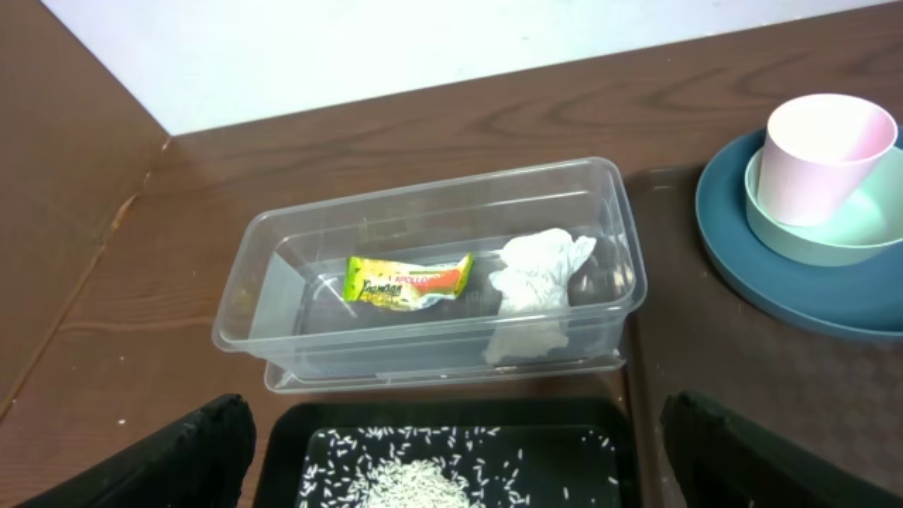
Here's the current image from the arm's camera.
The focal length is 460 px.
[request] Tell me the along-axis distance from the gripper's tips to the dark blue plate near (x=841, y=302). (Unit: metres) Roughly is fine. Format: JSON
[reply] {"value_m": 0.22}
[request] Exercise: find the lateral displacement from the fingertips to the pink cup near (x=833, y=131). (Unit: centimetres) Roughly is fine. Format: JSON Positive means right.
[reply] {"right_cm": 29}
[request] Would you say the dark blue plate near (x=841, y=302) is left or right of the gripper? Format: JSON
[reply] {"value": "right"}
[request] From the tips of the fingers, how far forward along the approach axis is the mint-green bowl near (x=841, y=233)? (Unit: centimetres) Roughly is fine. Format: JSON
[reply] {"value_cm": 27}
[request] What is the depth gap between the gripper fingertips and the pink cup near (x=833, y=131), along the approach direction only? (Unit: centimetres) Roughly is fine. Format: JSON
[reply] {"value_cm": 29}
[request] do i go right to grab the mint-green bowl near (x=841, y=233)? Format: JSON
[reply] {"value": true}
